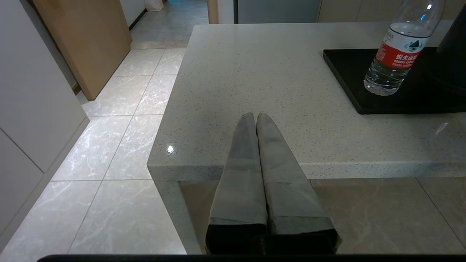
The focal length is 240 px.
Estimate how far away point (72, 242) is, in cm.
114.6
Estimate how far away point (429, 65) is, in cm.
54.2
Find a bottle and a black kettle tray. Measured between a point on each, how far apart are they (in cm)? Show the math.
Bottle: at (415, 23), depth ≈ 39.1 cm
Black kettle tray: at (419, 98), depth ≈ 46.9 cm
Difference in the image plane ≈ 13.3 cm
Depth difference = 46.9 - 39.1 = 7.8 cm
Distance = √(difference in the image plane² + depth difference²) = √(13.3² + 7.8²) = 15.4 cm
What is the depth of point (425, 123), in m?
0.430
